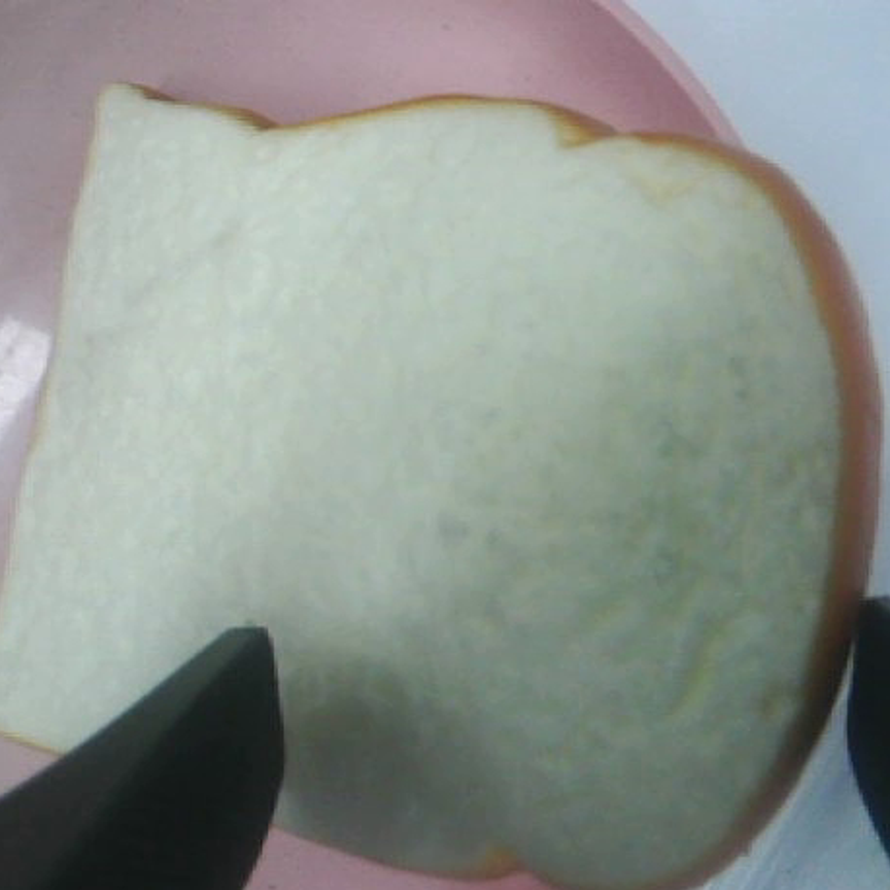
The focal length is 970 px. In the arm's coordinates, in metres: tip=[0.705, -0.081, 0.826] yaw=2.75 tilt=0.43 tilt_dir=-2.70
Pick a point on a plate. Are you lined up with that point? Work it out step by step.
Plate: pixel (18, 72)
Spot straight below the gripper: (432, 574)
Error right in the image ≈ -0.068 m
Error up in the image ≈ 0.087 m
Image right, in the arm's axes = (cos(yaw), sin(yaw)) = (cos(2.75), sin(2.75)) = (-0.924, 0.382)
Image up, in the arm's axes = (-sin(yaw), cos(yaw)) = (-0.382, -0.924)
Move = error right · image right + error up · image up = -0.068 · (-0.924, 0.382) + 0.087 · (-0.382, -0.924) = (0.030, -0.106) m
New position = tip + move = (0.705, -0.081) + (0.030, -0.106) = (0.735, -0.187) m
Distance to move = √(0.030² + (-0.106)²) = 0.110 m
Lined up (within 0.02 m)? 0.110 ≥ 0.02, so no
